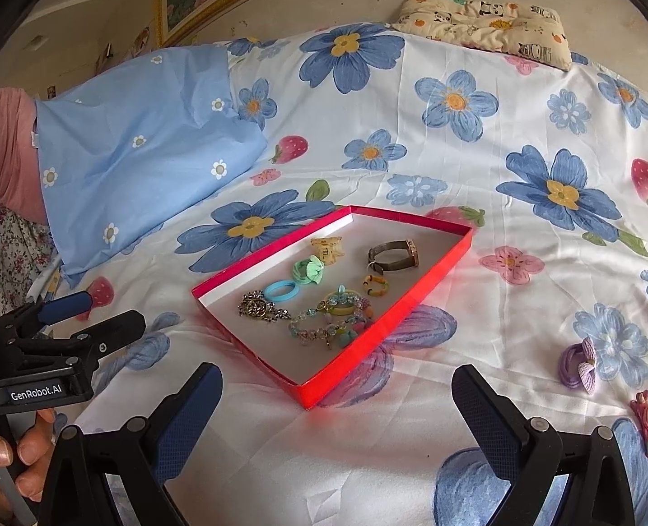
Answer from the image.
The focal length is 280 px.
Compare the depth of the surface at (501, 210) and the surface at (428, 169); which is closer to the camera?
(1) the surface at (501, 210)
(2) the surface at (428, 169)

1

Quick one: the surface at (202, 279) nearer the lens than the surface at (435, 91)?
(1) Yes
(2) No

1

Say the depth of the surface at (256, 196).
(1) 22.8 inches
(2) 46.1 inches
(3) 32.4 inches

1

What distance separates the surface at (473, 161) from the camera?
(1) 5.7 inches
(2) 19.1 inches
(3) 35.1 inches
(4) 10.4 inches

2

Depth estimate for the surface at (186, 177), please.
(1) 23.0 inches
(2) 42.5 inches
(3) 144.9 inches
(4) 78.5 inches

1

